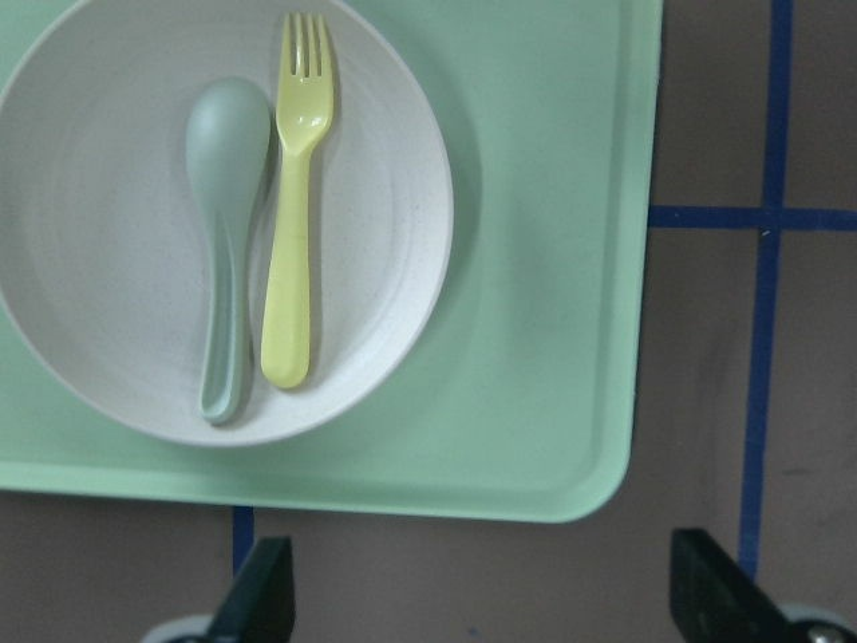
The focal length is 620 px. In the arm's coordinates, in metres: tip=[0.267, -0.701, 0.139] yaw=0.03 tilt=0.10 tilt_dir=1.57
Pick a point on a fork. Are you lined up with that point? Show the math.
Fork: at (304, 94)
Spot straight below the gripper: (459, 445)
Offset right in the image ≈ -0.065 m
Offset up in the image ≈ 0.159 m
Image right, in the arm's axes = (cos(yaw), sin(yaw)) = (cos(0.03), sin(0.03)) = (1.000, 0.030)
Image up, in the arm's axes = (-sin(yaw), cos(yaw)) = (-0.030, 1.000)
Move = offset right × image right + offset up × image up = -0.065 × (1.000, 0.030) + 0.159 × (-0.030, 1.000) = (-0.070, 0.157) m
New position = tip + move = (0.267, -0.701) + (-0.070, 0.157) = (0.197, -0.544) m
Length of the move = √((-0.070)² + 0.157²) = 0.172 m
Lined up (within 0.02 m)? 0.172 ≥ 0.02, so no
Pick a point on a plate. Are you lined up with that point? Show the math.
Plate: at (105, 288)
Spot straight below the gripper: (459, 445)
Offset right in the image ≈ -0.161 m
Offset up in the image ≈ 0.076 m
Image right, in the arm's axes = (cos(yaw), sin(yaw)) = (cos(0.03), sin(0.03)) = (1.000, 0.030)
Image up, in the arm's axes = (-sin(yaw), cos(yaw)) = (-0.030, 1.000)
Move = offset right × image right + offset up × image up = -0.161 × (1.000, 0.030) + 0.076 × (-0.030, 1.000) = (-0.163, 0.071) m
New position = tip + move = (0.267, -0.701) + (-0.163, 0.071) = (0.104, -0.630) m
Length of the move = √((-0.163)² + 0.071²) = 0.178 m
Lined up (within 0.02 m)? 0.178 ≥ 0.02, so no
